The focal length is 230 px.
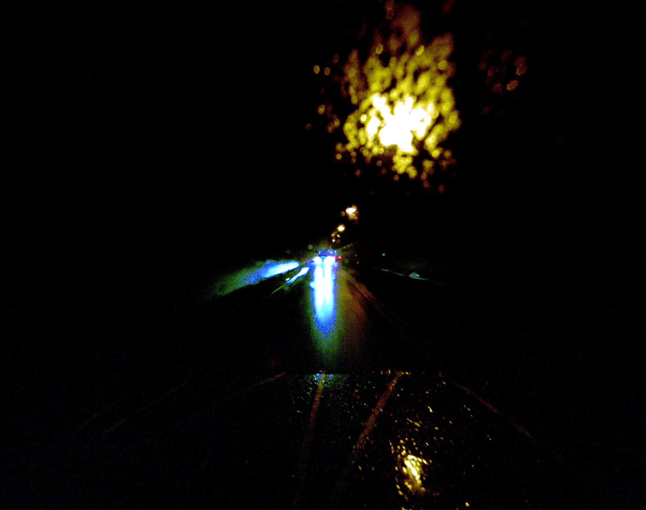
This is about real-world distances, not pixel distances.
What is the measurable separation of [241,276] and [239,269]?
44 centimetres

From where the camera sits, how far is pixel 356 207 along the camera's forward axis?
54.4 feet

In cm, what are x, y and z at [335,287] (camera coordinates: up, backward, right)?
(-152, -1148, 57)

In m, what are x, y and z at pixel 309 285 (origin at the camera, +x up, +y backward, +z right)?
(-1.55, -12.68, -0.83)

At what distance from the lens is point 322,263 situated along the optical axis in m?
34.5

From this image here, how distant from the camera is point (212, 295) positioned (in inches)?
276

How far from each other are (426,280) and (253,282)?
8950 mm

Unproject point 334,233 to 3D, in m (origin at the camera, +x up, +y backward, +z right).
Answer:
(3.81, -36.63, 1.69)

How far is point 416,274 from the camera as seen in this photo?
15413 mm

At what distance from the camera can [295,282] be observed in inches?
556

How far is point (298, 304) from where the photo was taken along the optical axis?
311 inches

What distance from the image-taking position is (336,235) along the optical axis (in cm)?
3867

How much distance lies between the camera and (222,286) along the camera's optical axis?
7821 millimetres

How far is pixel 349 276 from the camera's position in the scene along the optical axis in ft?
55.2

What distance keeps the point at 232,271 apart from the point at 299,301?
2.89 m

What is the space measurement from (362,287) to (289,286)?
3927mm

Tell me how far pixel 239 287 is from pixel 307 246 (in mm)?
33585
